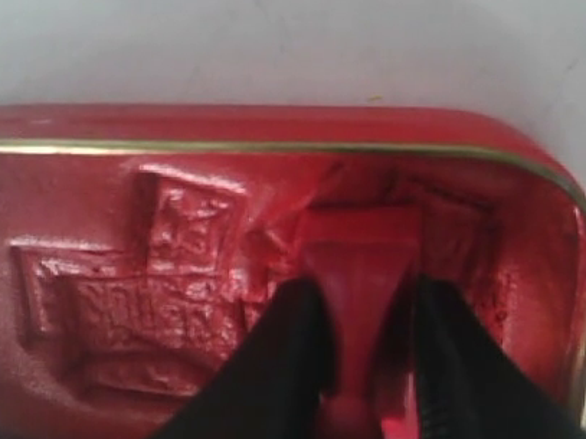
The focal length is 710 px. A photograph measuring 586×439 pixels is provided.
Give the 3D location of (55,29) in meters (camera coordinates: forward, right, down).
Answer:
(0.129, -0.042, -0.034)

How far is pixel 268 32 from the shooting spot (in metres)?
0.124

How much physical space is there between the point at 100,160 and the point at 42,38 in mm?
24

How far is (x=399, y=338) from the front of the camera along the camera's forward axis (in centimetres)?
10.1

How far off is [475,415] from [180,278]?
79 millimetres

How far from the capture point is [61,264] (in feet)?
0.471

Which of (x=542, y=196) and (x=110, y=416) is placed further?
(x=110, y=416)

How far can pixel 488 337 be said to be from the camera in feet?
0.301

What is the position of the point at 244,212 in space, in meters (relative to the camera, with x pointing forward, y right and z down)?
(0.135, -0.009, -0.001)

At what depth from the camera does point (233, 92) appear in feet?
0.427

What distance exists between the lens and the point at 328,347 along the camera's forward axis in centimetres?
9.9

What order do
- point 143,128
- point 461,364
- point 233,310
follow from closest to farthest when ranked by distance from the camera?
point 461,364 < point 143,128 < point 233,310

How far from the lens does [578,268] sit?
0.131m

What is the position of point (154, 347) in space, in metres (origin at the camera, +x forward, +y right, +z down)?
(0.150, -0.027, 0.025)

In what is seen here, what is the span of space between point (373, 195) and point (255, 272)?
0.028 m

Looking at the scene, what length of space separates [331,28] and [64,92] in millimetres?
51

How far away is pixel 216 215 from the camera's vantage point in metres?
0.136

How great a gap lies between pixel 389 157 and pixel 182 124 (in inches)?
1.45

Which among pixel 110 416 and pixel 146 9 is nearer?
pixel 146 9

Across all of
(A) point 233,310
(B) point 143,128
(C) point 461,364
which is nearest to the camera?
(C) point 461,364

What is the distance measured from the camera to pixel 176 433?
0.240ft

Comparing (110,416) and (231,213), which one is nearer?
(231,213)
